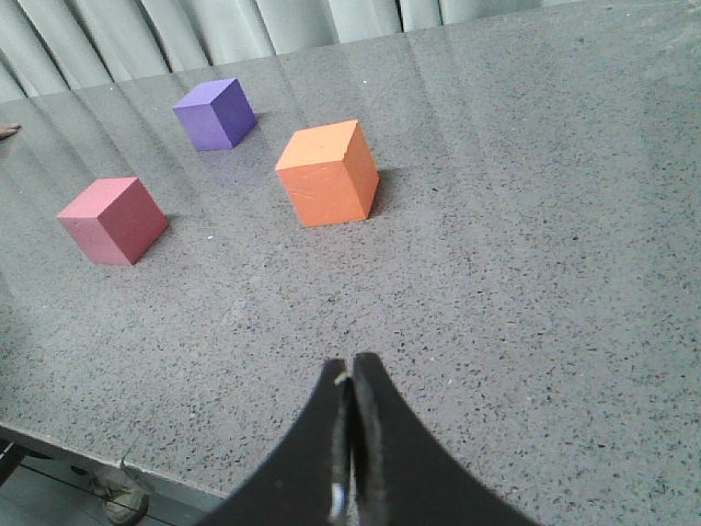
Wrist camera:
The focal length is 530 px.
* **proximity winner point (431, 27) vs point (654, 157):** point (654, 157)
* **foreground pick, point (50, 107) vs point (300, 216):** point (300, 216)
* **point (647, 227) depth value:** 32.5 centimeters
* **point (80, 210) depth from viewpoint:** 50.3 centimeters
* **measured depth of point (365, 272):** 38.8 centimeters
